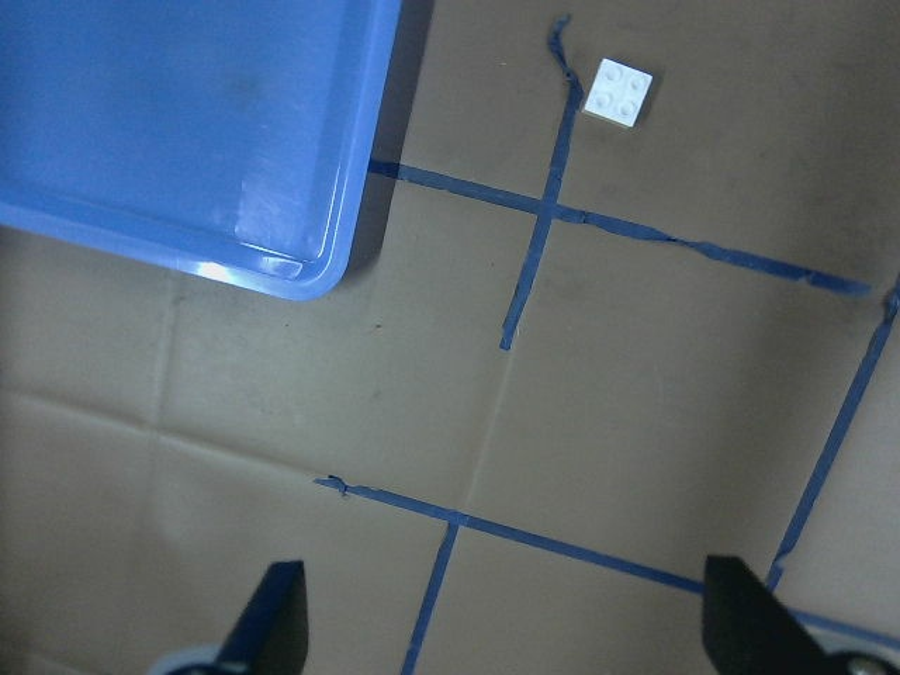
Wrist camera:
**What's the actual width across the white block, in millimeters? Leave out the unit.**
32

